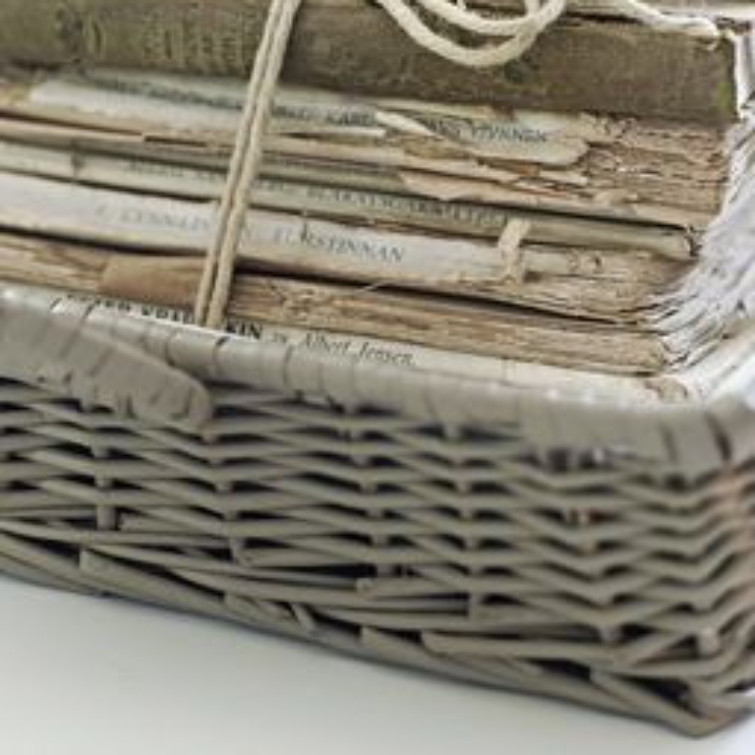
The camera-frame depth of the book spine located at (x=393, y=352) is 92.5 centimetres.
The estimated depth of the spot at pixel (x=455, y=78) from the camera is 92.7 centimetres.
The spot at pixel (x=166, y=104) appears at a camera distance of 95.5 centimetres.
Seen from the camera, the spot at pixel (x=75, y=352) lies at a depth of 86.5 centimetres.
